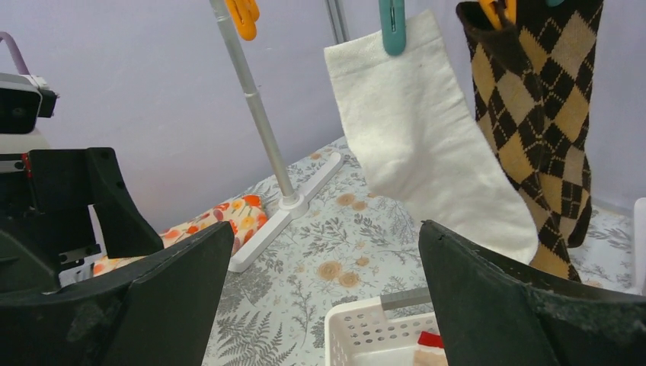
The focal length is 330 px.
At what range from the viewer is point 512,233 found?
272mm

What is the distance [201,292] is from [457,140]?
0.662ft

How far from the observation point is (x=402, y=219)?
22.80 inches

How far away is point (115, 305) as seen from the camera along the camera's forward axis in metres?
0.068

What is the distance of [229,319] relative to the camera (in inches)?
19.94

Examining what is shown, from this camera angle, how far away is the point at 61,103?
0.604m

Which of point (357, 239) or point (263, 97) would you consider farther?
point (263, 97)

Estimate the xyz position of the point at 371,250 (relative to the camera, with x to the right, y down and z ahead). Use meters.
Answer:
(0.074, 0.104, 0.541)

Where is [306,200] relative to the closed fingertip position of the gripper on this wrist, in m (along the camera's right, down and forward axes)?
(-0.040, 0.010, 0.541)

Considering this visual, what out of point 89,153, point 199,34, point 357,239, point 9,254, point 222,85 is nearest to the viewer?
point 9,254

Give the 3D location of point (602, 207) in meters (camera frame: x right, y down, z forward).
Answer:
(0.410, 0.031, 0.484)

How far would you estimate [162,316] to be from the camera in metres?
0.087

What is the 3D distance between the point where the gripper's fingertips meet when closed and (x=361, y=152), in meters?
0.092

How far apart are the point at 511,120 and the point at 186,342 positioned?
0.814ft

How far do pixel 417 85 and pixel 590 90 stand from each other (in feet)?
0.458

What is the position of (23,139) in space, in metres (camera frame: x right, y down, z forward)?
(-0.249, -0.039, 0.268)

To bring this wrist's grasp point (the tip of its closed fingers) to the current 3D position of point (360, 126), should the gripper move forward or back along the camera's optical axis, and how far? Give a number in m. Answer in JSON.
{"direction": "forward", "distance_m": 0.081}

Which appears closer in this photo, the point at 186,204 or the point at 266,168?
the point at 186,204

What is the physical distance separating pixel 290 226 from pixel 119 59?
459 mm

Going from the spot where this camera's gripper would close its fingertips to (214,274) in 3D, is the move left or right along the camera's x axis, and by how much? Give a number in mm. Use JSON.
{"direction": "left", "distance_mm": 42}

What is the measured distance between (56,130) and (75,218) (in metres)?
0.472

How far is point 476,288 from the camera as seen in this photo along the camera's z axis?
91mm

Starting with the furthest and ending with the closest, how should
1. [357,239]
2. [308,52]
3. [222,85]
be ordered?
[308,52] → [222,85] → [357,239]

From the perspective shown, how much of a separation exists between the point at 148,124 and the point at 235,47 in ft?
1.035

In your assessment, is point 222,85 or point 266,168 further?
point 266,168

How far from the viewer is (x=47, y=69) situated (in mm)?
577

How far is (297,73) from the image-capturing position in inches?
32.46
